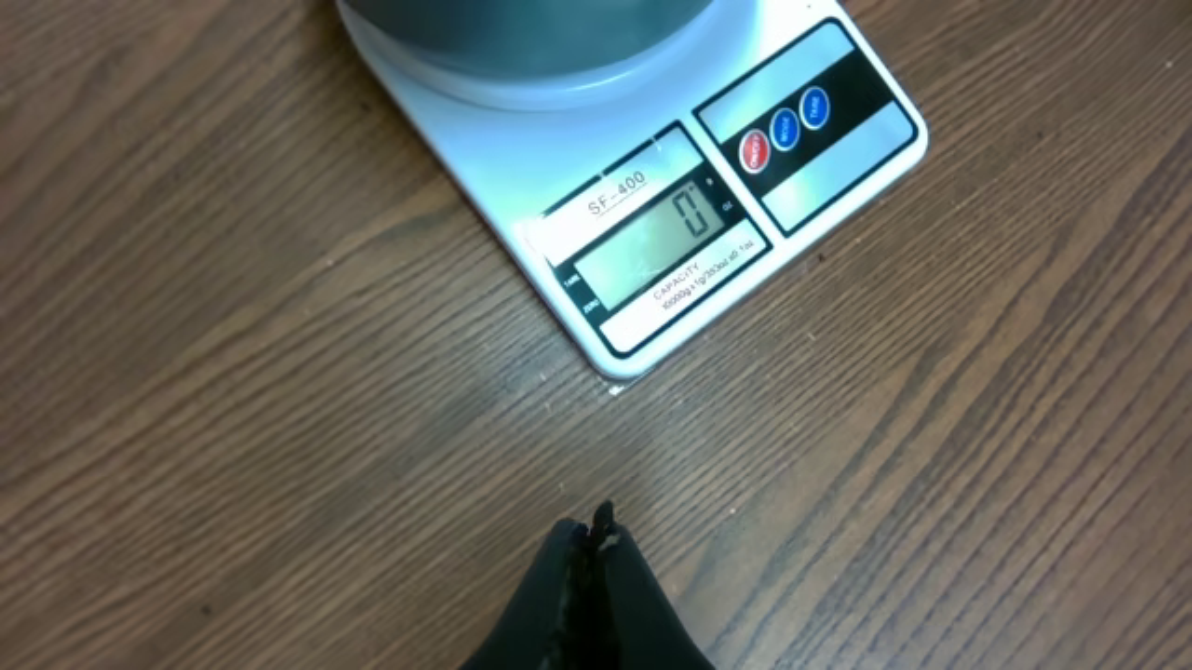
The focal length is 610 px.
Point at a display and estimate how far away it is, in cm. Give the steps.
Location: (652, 242)
Edges: (591, 288), (709, 199)
Size in the image = √((709 − 591)² + (288 − 199)²) = 148 px
True size ≈ 5.1 cm
Depth = focal length × true size / size in the image = 610 × 5.1 / 148 = 21.0 cm
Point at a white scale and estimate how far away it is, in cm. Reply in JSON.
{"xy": [656, 188], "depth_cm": 20.6}
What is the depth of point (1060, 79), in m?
0.24
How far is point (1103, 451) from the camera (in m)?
0.22
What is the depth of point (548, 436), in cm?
20.8
